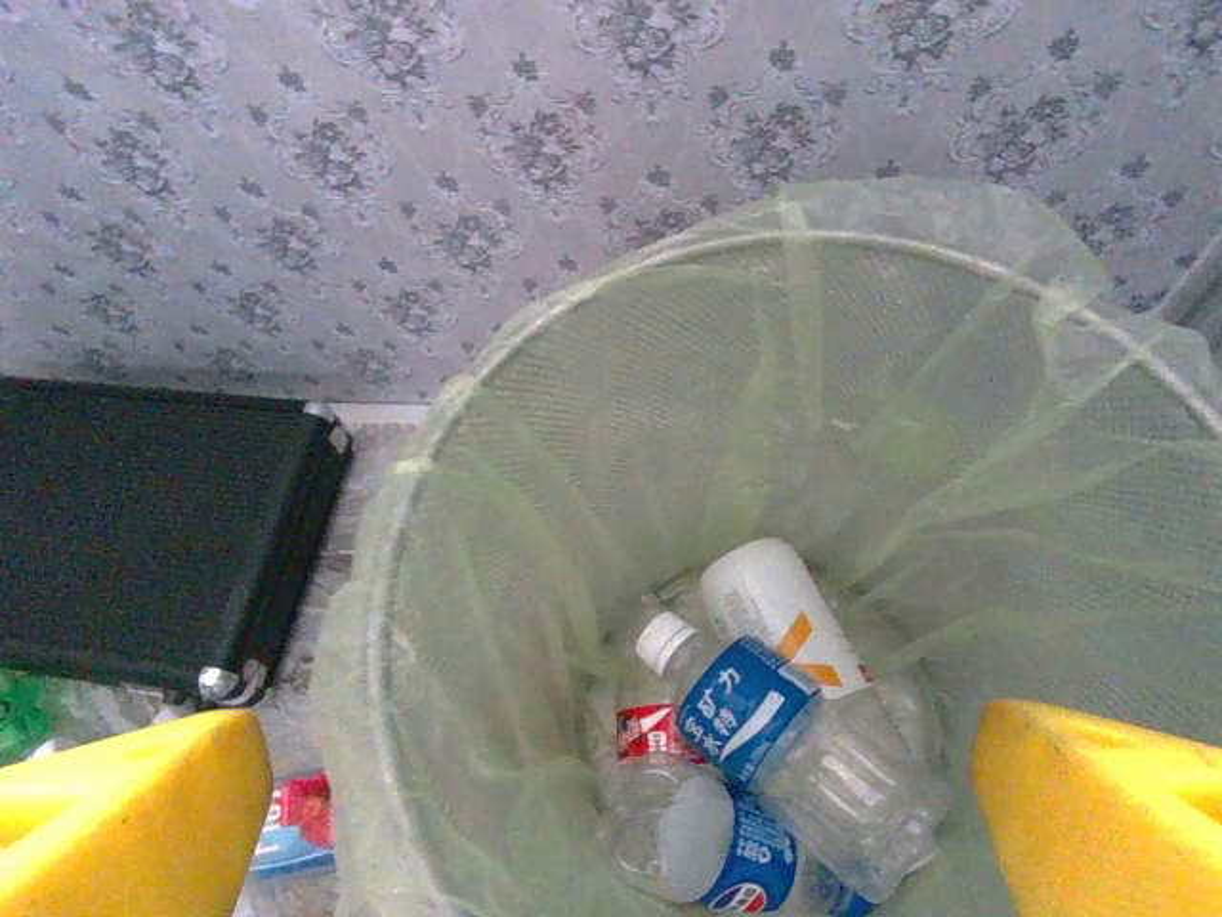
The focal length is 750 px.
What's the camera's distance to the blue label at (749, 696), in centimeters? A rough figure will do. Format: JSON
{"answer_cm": 35}
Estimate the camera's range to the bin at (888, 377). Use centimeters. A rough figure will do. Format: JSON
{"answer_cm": 31}
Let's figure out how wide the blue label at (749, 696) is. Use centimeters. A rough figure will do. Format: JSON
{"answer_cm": 6}
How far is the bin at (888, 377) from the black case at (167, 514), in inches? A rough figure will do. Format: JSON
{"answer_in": 18}
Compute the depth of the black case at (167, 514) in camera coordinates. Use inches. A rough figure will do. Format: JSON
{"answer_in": 19}
